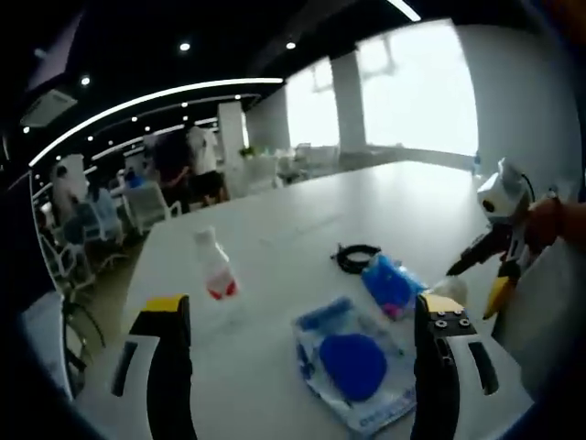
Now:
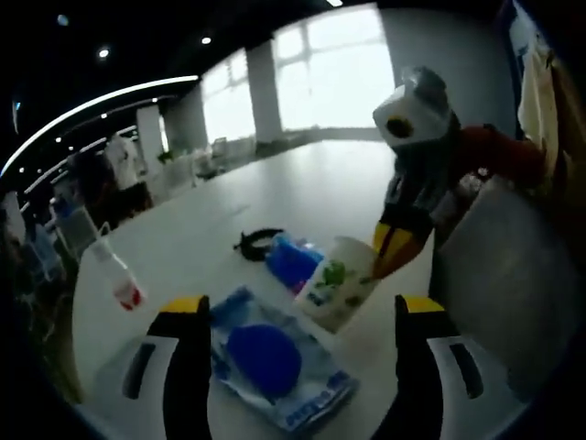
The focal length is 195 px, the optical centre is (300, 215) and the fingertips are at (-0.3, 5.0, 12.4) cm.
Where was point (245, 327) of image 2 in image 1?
[342, 335]
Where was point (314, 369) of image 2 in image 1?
[395, 380]
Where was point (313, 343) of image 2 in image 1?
[400, 356]
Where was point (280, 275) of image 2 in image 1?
[375, 291]
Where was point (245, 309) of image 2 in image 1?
[345, 318]
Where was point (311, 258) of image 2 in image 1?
[408, 281]
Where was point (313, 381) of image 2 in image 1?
[391, 390]
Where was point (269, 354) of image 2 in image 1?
[360, 362]
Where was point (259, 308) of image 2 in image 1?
[357, 319]
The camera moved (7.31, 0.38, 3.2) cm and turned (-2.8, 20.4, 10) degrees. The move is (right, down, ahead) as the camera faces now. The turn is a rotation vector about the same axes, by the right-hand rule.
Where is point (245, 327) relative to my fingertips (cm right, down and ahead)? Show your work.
In image 1: (342, 335)
Lens distortion: too large to triangulate
Depth ~ 22.5 cm
Right of the camera ~ -7.5 cm
Down from the camera ~ 15.3 cm
Offset = (right, down, depth) - fingertips = (-7.5, 15.3, 22.5) - (-0.3, 5.0, 12.4) = (-7.2, 10.3, 10.1) cm
Between the fingers? no
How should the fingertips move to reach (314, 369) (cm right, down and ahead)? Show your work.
In image 1: (395, 380)
Lens distortion: too large to triangulate
Depth ~ 16.9 cm
Right of the camera ~ 1.6 cm
Down from the camera ~ 17.6 cm
Offset = (right, down, depth) - fingertips = (1.6, 17.6, 16.9) - (-0.3, 5.0, 12.4) = (1.9, 12.6, 4.5) cm
Between the fingers? no
